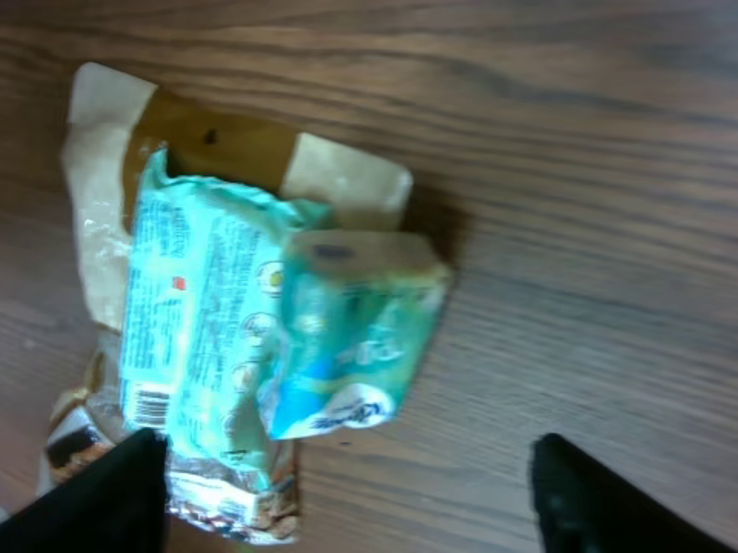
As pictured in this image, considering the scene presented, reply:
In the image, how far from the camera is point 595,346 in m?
0.167

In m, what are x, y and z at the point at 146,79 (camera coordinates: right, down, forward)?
(-0.092, -0.082, 0.203)

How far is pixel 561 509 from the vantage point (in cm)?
7.9

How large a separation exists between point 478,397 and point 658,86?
12.0 centimetres

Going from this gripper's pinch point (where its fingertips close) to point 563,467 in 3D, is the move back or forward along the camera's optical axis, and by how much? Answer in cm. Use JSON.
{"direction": "back", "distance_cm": 1.7}

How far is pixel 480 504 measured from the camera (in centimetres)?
21.5

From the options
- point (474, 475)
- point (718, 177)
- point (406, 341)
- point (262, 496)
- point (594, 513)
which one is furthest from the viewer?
point (262, 496)

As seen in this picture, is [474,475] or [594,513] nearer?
[594,513]

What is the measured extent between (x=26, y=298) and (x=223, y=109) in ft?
0.692

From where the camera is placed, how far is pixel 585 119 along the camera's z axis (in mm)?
143

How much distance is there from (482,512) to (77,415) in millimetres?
208

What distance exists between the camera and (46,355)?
0.326 m

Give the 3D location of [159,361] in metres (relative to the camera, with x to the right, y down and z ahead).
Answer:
(-0.082, 0.033, 0.193)

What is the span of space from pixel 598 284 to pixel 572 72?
0.214ft

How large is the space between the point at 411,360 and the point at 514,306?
0.133 feet

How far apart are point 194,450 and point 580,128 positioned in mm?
184

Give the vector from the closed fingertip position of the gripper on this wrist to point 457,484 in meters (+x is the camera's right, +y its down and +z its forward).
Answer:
(0.040, 0.056, 0.121)

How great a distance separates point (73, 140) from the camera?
0.704 ft

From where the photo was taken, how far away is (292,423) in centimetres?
17.1

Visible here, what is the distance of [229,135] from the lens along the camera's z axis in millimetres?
190

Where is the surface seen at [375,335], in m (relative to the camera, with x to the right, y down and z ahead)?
(0.002, 0.019, 0.164)

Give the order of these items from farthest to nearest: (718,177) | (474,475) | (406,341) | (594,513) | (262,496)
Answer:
1. (262,496)
2. (474,475)
3. (406,341)
4. (718,177)
5. (594,513)

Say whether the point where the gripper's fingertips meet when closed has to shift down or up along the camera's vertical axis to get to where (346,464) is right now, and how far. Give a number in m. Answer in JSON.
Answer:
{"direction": "down", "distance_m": 0.057}

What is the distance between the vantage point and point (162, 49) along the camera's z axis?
0.195 meters

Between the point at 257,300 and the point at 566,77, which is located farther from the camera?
the point at 257,300

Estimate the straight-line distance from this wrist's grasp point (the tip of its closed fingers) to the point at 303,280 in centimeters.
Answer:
6.2

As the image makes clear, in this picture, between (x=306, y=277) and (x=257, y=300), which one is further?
(x=257, y=300)
